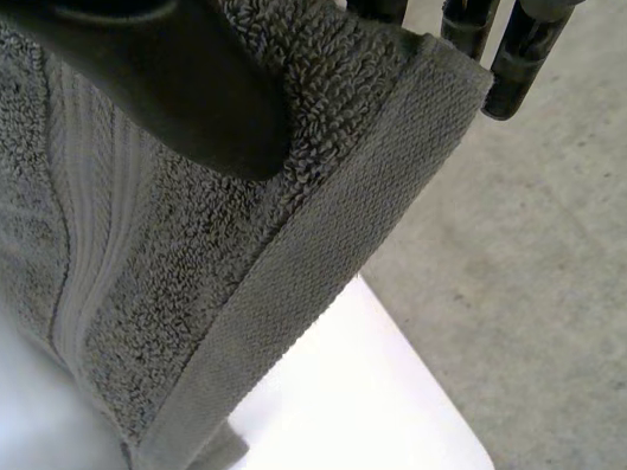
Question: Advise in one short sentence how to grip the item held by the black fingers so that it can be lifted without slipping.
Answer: Pinch the towel firmly near its hemmed edge and lift it slowly.

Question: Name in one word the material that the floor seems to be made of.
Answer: Concrete

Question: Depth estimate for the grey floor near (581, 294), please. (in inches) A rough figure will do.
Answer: 25

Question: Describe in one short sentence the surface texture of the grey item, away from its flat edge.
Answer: It is covered in small fuzzy loops, with a band of ribbed lines running across it.

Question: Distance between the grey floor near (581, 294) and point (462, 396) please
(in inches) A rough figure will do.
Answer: 9

